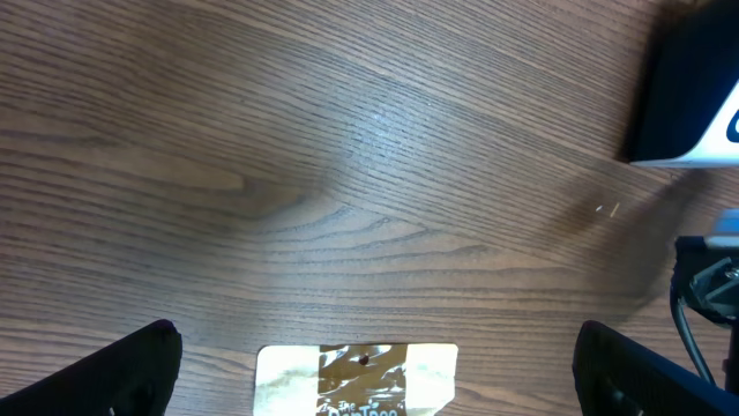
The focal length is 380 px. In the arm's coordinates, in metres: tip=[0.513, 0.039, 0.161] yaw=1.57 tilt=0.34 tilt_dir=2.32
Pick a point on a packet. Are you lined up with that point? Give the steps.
Packet: pixel (381, 379)
Where the gripper would land: (306, 204)
Gap right in the image ≈ 0.054 m
Gap up in the image ≈ -0.146 m
Image right, in the arm's axes = (cos(yaw), sin(yaw)) = (cos(1.57), sin(1.57)) = (0.001, 1.000)
Image up, in the arm's axes = (-sin(yaw), cos(yaw)) = (-1.000, 0.001)
Move = gap right * image right + gap up * image up = 0.054 * (0.001, 1.000) + (-0.146) * (-1.000, 0.001) = (0.146, 0.054) m
New position = tip + move = (0.513, 0.039) + (0.146, 0.054) = (0.659, 0.093) m
Length of the move = sqrt(0.146^2 + 0.054^2) = 0.156 m
Lined up (within 0.02 m)? 0.156 >= 0.02, so no
